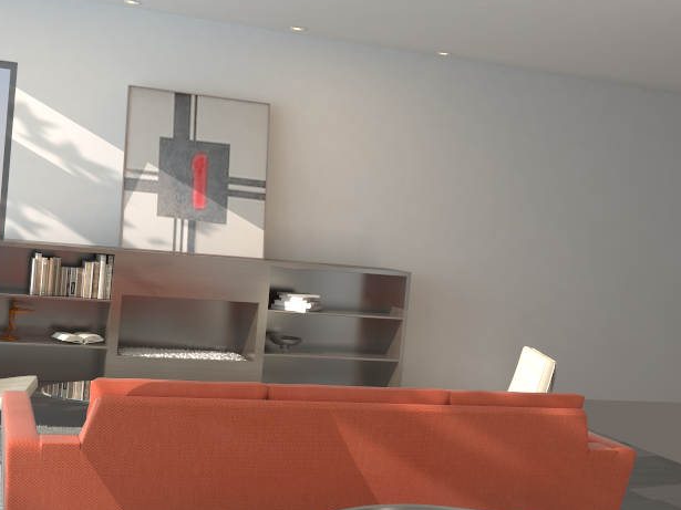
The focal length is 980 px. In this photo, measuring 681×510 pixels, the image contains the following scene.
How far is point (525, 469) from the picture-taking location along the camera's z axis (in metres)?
4.07

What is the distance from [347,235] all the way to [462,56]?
195 centimetres

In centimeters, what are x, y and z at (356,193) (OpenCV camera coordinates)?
(14, -56, 889)

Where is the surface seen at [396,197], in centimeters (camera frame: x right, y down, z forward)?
(52, -53, 903)

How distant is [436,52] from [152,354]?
372 cm

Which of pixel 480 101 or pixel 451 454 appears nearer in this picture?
pixel 451 454

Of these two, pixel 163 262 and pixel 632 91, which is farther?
pixel 632 91

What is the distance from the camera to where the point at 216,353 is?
7843 millimetres

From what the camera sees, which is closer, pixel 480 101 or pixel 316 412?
pixel 316 412

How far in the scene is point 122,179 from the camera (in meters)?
8.17

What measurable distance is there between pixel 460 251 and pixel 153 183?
9.83ft

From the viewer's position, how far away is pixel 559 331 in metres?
9.69

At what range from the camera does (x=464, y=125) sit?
9.22 metres

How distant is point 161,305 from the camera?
25.2 ft

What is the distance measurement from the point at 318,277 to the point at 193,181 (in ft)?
4.61

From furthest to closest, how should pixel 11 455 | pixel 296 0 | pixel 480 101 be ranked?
pixel 480 101
pixel 296 0
pixel 11 455

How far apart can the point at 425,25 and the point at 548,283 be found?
307 centimetres

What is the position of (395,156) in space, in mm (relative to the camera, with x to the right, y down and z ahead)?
(506, -901, 9003)

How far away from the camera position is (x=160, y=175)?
8.02 metres

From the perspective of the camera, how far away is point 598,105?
9.71 meters

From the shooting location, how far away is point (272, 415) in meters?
3.64

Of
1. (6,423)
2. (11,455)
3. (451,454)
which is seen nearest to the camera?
(11,455)

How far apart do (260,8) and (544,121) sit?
3.21 metres
